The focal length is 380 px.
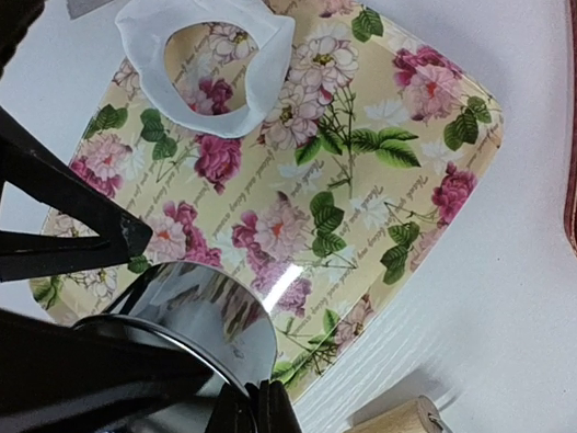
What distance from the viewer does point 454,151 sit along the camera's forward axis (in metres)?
0.195

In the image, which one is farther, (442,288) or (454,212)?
(442,288)

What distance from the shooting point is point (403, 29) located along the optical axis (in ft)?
0.582

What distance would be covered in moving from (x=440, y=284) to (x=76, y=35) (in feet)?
1.003

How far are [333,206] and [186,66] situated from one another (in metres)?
0.124

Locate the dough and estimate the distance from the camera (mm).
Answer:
[196, 0], 194 mm

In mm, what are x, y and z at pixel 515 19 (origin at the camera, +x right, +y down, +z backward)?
(140, -117, -180)

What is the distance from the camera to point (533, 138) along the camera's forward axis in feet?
0.616

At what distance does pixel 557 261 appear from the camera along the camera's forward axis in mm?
193

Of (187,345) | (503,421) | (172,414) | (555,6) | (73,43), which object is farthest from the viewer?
(73,43)

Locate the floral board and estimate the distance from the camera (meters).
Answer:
[388, 193], 0.205 meters

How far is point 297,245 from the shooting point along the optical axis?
216mm

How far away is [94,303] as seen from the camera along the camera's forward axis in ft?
0.820

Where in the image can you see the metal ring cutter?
(191, 352)

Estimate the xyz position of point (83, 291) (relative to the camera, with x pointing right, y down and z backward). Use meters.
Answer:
(-0.152, 0.057, -0.251)

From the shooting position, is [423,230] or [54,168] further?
[423,230]

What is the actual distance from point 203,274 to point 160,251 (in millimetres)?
136

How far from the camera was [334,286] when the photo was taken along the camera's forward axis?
0.216m

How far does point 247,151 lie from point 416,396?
7.41 inches

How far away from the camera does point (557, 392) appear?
0.201 m
